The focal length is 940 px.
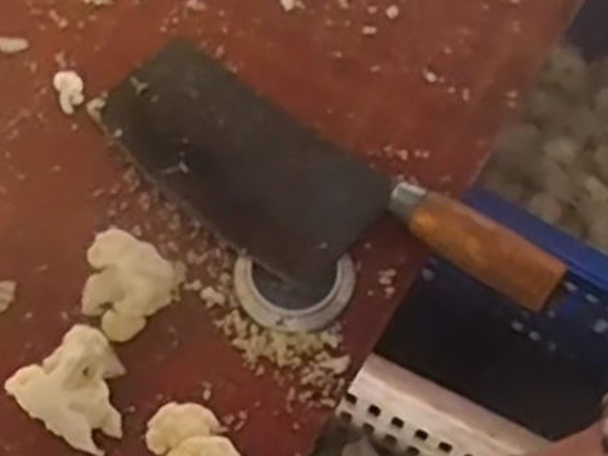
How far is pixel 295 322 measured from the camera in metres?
0.49

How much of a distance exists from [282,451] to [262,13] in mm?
275

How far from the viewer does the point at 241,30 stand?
58.0 centimetres

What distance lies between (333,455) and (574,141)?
0.38 m

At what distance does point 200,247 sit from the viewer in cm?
51.0

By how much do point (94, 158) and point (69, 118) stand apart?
0.03 meters

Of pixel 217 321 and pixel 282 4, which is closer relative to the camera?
pixel 217 321

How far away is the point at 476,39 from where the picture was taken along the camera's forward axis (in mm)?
583

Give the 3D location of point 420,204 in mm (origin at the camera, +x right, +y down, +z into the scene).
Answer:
(64, -13, 510)

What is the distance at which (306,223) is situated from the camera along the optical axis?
19.85 inches

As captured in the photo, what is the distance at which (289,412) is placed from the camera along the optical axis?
0.47 m

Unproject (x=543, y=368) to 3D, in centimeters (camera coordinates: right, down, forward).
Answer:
(19.6, 11.5, 76.8)

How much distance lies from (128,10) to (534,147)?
0.40m

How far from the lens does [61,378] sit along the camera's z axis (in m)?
0.44

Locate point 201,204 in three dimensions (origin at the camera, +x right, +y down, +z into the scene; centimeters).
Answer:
(-5.7, -1.3, 51.6)

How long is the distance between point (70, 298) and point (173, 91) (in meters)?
0.14

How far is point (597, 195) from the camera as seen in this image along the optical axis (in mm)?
778

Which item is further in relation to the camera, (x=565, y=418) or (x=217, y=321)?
(x=565, y=418)

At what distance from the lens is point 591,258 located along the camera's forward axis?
1.952ft

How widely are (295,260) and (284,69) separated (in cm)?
13.5

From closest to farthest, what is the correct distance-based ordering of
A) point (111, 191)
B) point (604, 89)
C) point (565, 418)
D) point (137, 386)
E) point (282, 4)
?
point (137, 386) < point (111, 191) < point (282, 4) < point (565, 418) < point (604, 89)

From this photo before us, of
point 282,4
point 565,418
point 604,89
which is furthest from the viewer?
point 604,89

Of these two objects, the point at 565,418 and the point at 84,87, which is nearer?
the point at 84,87
